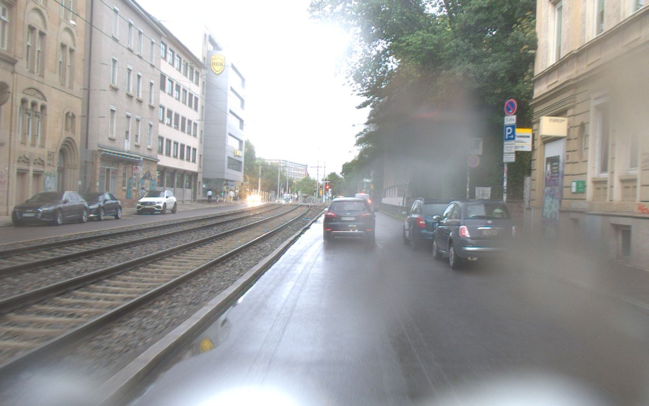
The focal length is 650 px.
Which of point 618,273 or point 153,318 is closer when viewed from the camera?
point 153,318

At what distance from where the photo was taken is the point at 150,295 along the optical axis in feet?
29.8

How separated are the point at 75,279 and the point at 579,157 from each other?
42.7ft

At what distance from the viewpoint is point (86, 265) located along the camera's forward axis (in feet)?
43.2

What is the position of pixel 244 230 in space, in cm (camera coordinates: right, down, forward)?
(-329, 107, 2687)

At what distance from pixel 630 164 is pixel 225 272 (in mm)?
9486

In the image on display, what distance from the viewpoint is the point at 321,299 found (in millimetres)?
9603

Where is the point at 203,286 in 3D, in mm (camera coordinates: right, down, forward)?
(-1995, 1306, 10782)

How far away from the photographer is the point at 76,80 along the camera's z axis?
1567 inches

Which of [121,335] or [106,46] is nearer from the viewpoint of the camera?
[121,335]

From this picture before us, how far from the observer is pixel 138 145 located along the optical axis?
5259 centimetres

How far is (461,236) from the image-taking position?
14.1 meters

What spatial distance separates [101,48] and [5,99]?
47.3ft

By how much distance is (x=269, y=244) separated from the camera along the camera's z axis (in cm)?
1917

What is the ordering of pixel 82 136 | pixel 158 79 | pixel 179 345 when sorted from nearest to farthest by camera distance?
pixel 179 345, pixel 82 136, pixel 158 79

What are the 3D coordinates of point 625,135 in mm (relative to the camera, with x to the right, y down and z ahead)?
(7011, -1495, 14798)

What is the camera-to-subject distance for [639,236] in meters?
13.5

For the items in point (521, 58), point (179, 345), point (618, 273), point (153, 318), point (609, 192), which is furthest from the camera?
point (521, 58)

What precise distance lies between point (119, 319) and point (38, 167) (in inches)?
1210

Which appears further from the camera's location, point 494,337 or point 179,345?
point 494,337

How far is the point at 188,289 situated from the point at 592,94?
38.6 feet

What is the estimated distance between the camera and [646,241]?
1322 centimetres

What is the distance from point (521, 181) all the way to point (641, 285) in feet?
47.0
